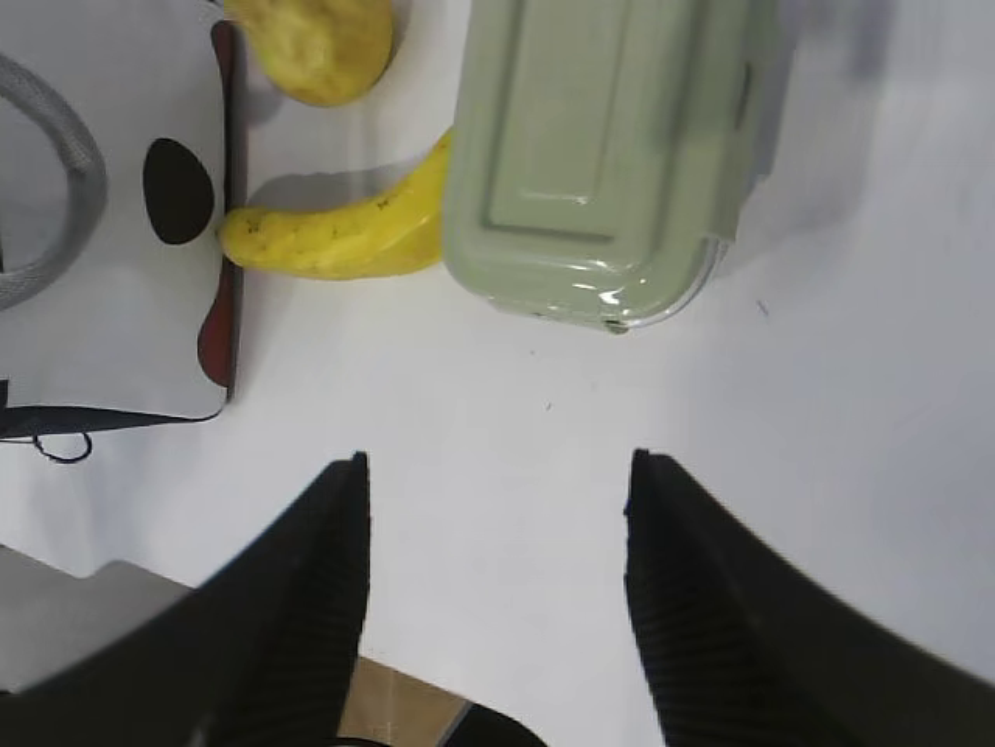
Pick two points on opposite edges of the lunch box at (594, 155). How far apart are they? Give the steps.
Actual size ≈ 11.2 cm
Endpoints: (453, 141), (767, 173)
Apparent size = sqrt((767 - 453)^2 + (173 - 141)^2) = 316 px
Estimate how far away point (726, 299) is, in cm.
27.8
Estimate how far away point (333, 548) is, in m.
0.096
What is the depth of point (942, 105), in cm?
24.1
